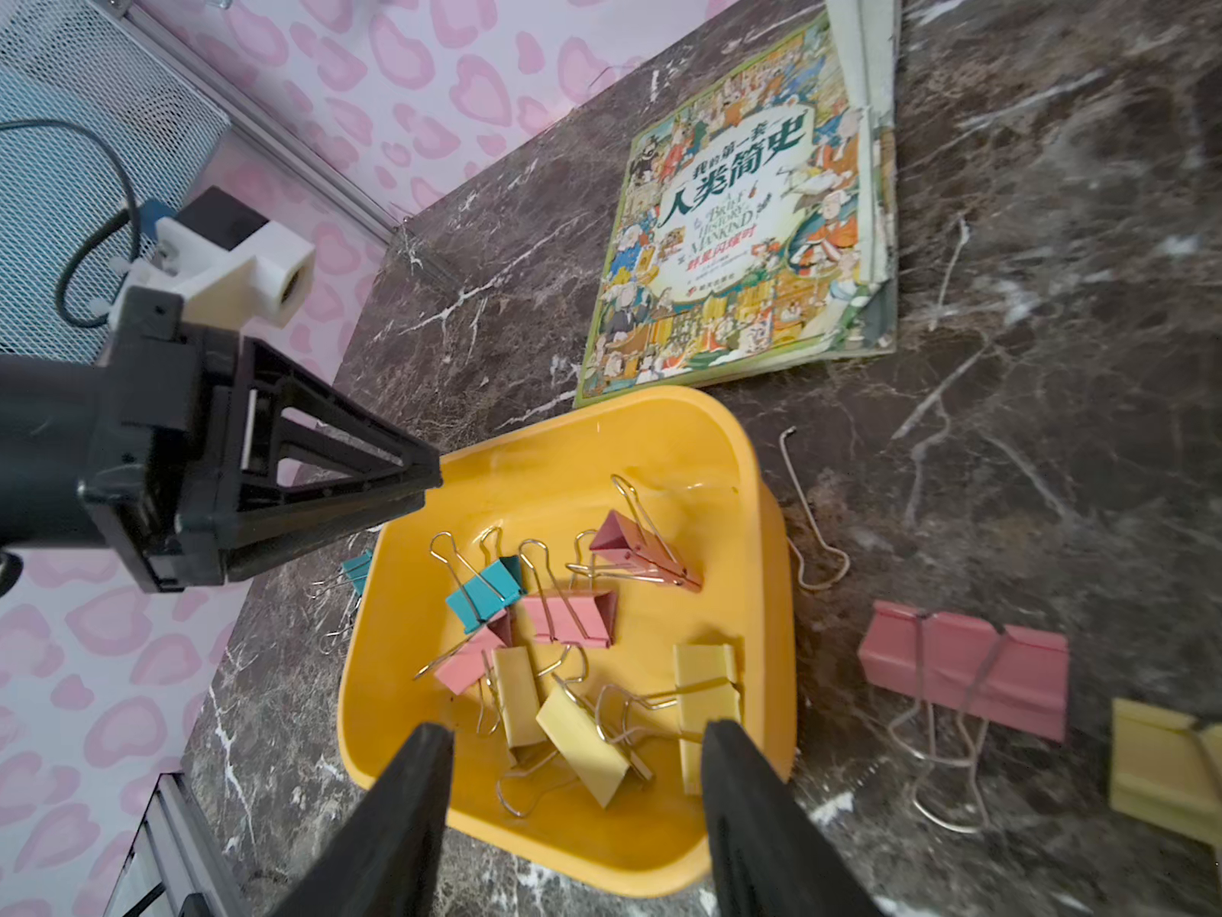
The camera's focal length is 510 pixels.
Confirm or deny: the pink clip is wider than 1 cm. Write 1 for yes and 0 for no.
1
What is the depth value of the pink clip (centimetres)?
15.5 cm
